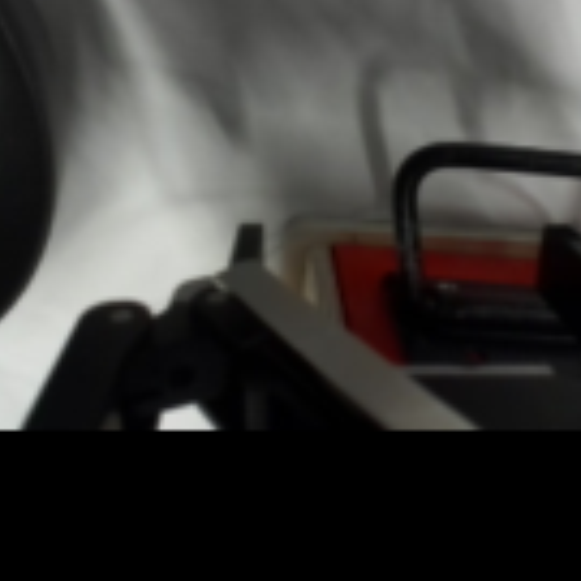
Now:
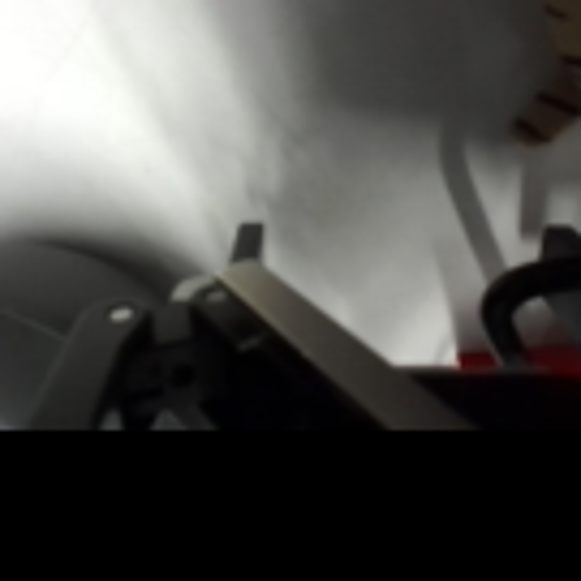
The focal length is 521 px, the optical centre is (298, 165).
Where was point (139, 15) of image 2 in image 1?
out of view
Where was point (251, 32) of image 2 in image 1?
out of view
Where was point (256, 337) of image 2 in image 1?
on the gripper
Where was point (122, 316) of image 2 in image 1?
on the gripper
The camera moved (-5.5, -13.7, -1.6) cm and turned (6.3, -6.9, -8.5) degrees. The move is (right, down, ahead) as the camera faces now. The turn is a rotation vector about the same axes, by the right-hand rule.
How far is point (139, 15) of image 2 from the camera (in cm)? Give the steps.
Match in image 1: out of view, so can't triangulate
Depth by eye ≈ 16.0 cm
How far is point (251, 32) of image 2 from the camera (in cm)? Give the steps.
Match in image 1: out of view, so can't triangulate
Depth by eye ≈ 15.9 cm
